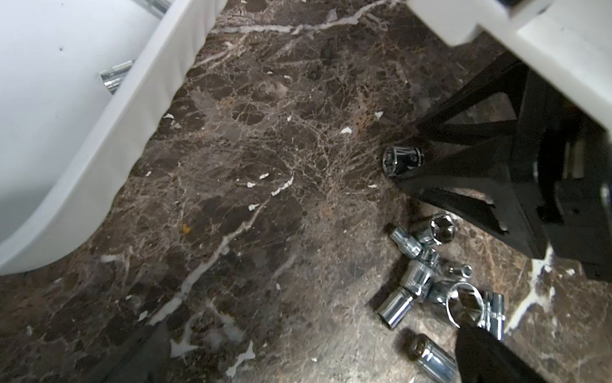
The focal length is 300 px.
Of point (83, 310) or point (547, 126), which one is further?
point (83, 310)

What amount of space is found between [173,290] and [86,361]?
0.046m

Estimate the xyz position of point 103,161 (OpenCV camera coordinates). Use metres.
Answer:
(-0.081, -0.012, 0.122)

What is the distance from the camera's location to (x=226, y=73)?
19.9 cm

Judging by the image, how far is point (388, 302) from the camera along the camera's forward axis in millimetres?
178

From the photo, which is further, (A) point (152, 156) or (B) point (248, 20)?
(B) point (248, 20)

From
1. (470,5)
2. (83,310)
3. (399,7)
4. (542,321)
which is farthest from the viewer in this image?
(399,7)

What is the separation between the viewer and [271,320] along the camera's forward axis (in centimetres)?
17.3

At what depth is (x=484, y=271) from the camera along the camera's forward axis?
203 millimetres

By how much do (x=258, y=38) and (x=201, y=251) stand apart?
141mm

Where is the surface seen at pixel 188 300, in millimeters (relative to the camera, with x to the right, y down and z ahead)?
(-63, 54, 167)

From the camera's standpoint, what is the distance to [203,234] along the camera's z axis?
0.175 m

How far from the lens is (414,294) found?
0.582ft

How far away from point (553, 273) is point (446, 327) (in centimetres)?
9.6

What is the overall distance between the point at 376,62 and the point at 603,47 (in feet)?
0.498

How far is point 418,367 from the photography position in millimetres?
174

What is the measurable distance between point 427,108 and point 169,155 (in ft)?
0.605

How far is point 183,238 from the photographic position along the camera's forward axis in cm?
17.3

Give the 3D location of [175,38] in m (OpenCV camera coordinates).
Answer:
(-0.060, -0.066, 0.134)

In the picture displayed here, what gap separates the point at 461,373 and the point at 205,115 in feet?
0.584

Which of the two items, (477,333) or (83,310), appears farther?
(83,310)

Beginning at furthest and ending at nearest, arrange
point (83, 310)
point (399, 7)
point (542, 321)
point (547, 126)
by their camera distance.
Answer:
1. point (399, 7)
2. point (542, 321)
3. point (83, 310)
4. point (547, 126)

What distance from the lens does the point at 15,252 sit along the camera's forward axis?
10.0 centimetres
